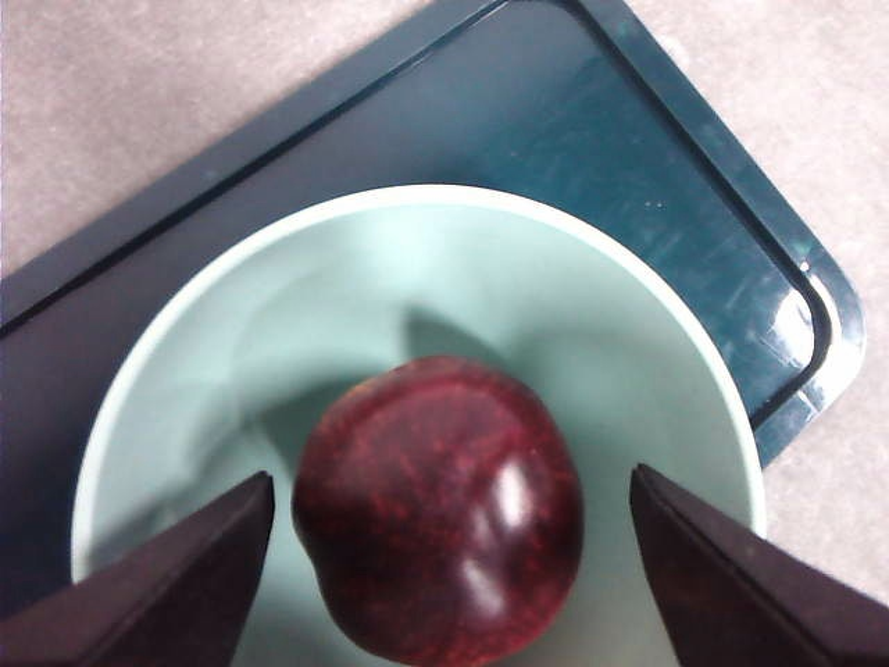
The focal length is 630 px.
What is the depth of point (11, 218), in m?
0.163
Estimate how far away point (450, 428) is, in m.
0.116
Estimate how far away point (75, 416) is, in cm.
15.5
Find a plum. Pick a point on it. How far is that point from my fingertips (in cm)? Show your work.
Where the fingertips would meet: at (459, 485), depth ≈ 12.3 cm
Plum: at (439, 506), depth ≈ 10.8 cm
Forward = object depth − fingertip depth = 10.8 − 12.3 = -1.5 cm
Right of the fingertips ≈ -0.4 cm
Down from the fingertips ≈ 0.0 cm
Total distance = √(forward² + right² + down²) = √((-1.5)² + (-0.4)² + 0.0²) = 1.6 cm
